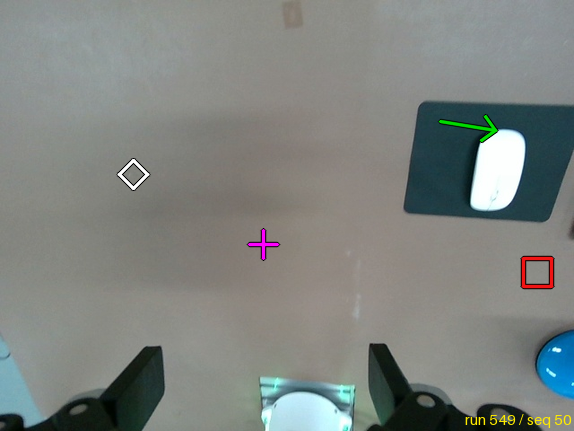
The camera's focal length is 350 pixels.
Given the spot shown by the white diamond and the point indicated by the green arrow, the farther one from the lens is the spot shown by the white diamond.
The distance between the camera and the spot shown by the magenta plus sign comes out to 58.5 cm.
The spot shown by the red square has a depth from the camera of 54.0 cm.
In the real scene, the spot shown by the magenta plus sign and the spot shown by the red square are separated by 43.7 cm, point to point.
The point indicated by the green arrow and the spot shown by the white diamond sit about 54.0 cm from each other.
